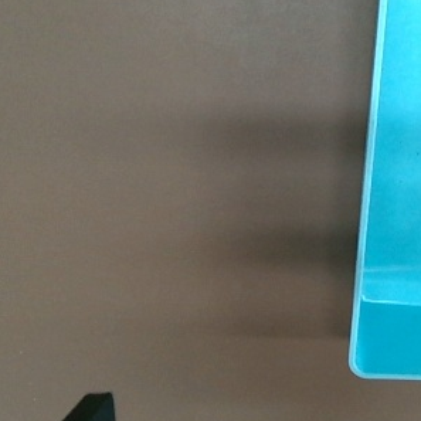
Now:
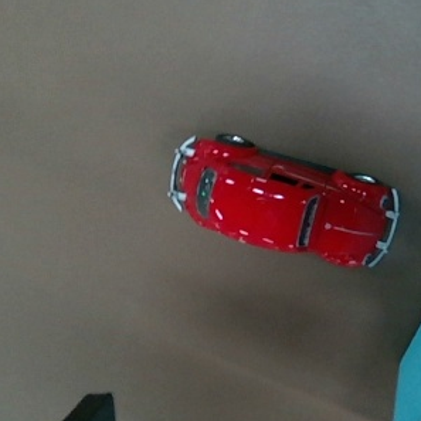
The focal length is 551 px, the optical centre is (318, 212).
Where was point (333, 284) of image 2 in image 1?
[309, 267]
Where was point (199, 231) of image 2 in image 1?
[218, 269]
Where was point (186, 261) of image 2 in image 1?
[218, 290]
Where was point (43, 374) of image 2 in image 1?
[159, 395]
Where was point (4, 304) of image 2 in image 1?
[120, 361]
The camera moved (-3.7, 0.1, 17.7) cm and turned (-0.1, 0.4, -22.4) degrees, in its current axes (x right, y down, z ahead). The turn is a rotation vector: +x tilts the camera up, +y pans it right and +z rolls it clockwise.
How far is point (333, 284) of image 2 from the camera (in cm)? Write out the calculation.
Same point in image 1: (309, 267)
Lens distortion: small
Corrected for the turn = (309, 267) rotated by (0.1, -0.4, 22.4) degrees = (285, 258)
Disparity in x = 285 - 333 = -48 px
Pixels from centre = 285 - 318 = -33 px
Depth = (focal length * move right - pixels from centre * move ahead) / disparity = (551 * (-3.7) - (-33) * 17.7) / (-48) = (-2038.7 - (-584.1)) / (-48) = -1454.6 / (-48) = 30.3 cm
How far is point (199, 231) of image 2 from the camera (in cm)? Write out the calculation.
Same point in image 1: (218, 269)
Lens distortion: small
Corrected for the turn = (218, 269) rotated by (0.1, -0.4, 22.4) degrees = (200, 225)
Disparity in y = 225 - 231 = -6 px, too small to triangulate
Estimated depth: about 29.9 cm
